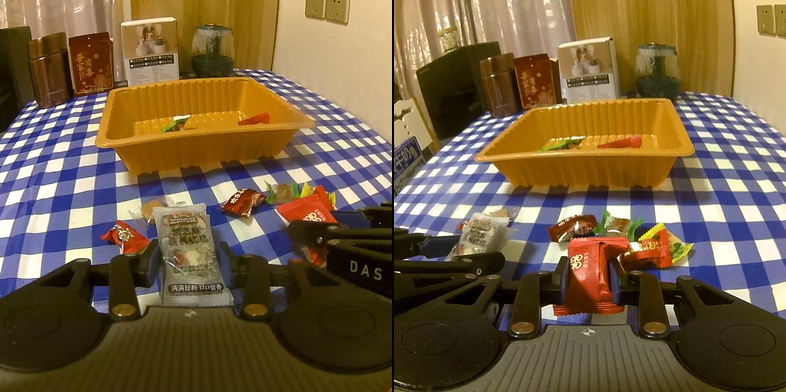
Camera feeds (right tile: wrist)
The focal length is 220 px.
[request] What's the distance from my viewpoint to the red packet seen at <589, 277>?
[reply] Approximately 12.3 centimeters.
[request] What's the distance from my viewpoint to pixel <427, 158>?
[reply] Approximately 124.8 centimeters.
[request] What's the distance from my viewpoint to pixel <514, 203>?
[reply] Approximately 28.9 centimeters.
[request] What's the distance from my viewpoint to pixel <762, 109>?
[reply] Approximately 45.8 centimeters.
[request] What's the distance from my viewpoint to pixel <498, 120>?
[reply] Approximately 60.4 centimeters.
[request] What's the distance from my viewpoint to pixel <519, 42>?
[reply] Approximately 124.6 centimeters.
